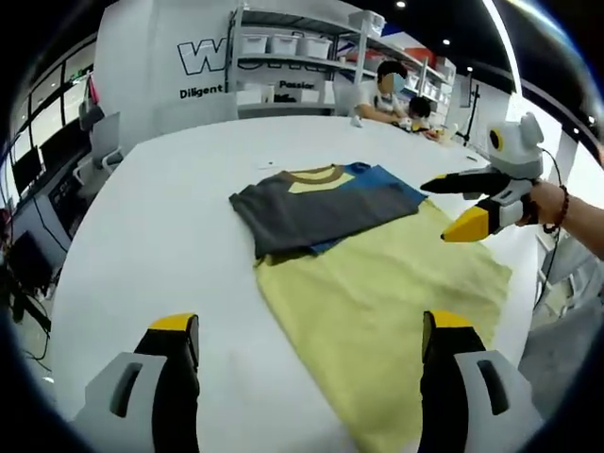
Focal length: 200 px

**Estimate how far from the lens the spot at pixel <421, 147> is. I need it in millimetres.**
762 millimeters

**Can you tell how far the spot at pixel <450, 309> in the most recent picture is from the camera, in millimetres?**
180 millimeters

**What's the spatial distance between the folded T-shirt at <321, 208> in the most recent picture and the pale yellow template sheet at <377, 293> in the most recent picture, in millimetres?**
153 millimeters

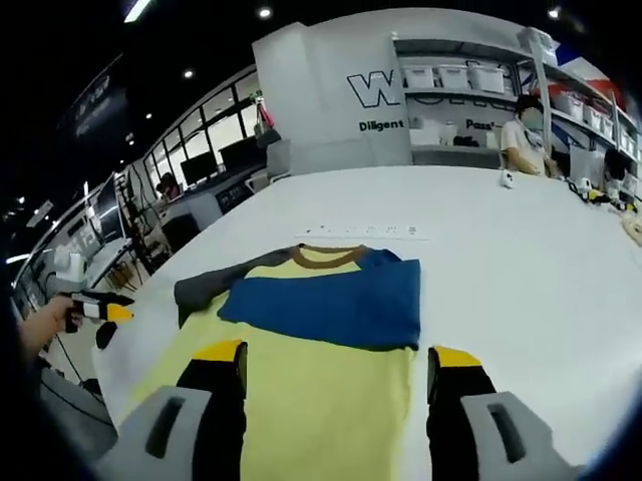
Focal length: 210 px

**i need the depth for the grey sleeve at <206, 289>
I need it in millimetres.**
342 millimeters

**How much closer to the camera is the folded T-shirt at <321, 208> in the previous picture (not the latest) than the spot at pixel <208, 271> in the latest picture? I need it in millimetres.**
103 millimeters

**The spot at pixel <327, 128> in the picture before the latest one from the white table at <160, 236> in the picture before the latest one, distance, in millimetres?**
733 millimeters

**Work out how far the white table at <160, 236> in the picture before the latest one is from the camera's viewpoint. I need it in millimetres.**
234 millimeters

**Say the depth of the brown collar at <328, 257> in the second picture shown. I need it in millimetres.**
373 millimeters

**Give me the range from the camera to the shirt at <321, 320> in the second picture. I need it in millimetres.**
256 millimeters

